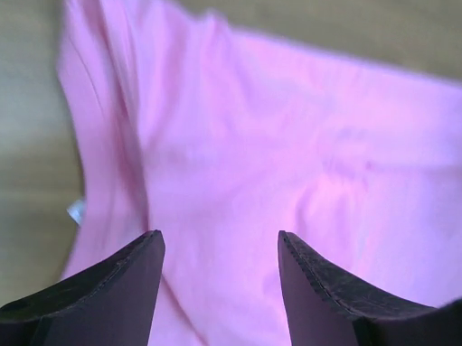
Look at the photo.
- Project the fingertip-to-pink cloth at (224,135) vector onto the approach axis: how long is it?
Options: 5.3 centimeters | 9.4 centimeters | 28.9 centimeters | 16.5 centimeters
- 9.4 centimeters
